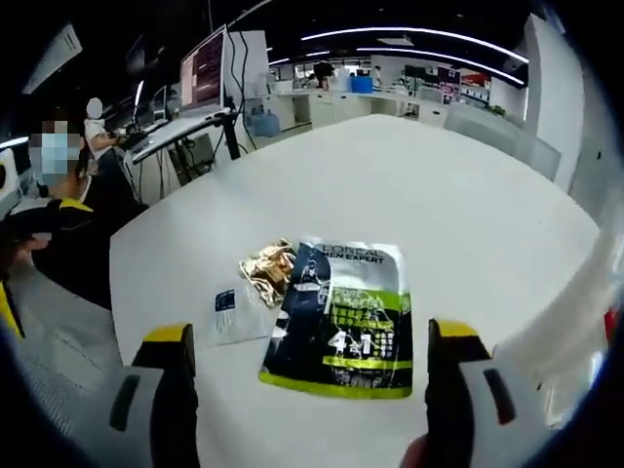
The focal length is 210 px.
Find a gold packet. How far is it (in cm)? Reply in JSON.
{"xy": [267, 268], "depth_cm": 20.7}
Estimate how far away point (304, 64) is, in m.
4.161
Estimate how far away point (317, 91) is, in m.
2.488
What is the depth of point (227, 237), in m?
0.255
